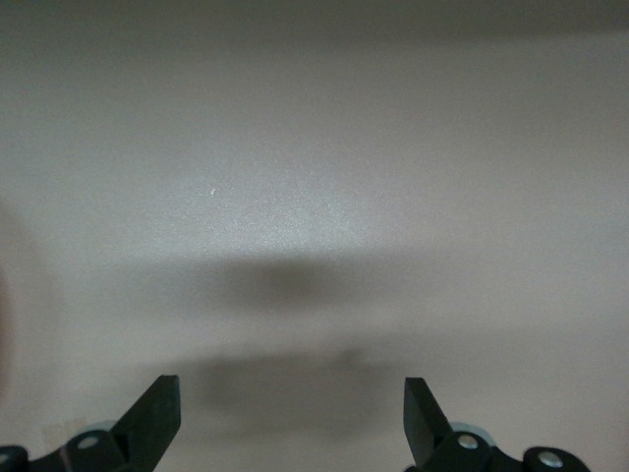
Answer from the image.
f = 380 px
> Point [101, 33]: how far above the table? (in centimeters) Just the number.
0.0
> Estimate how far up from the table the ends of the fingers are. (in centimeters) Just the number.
5.2
